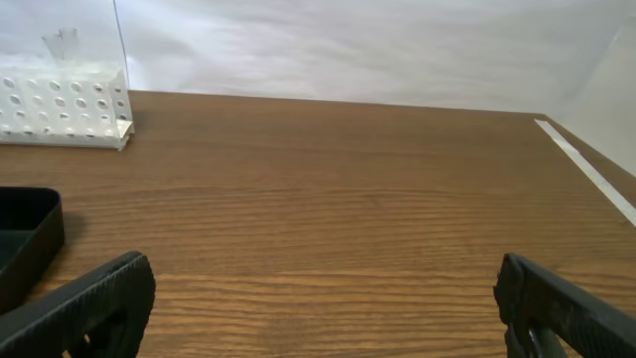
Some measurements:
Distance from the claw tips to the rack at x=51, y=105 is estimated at 43.2 centimeters.
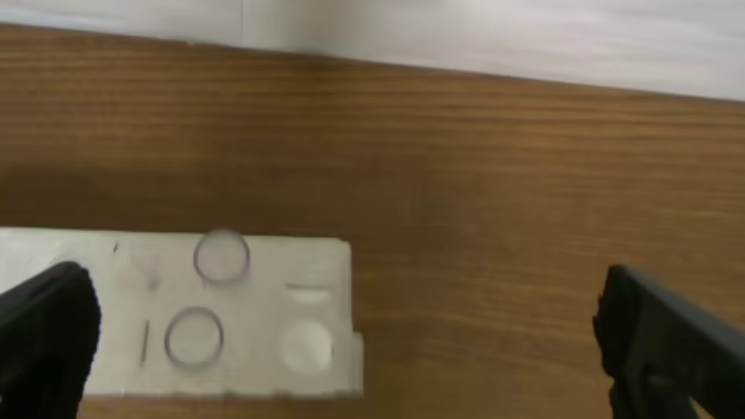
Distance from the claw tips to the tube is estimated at 12.0 centimeters.
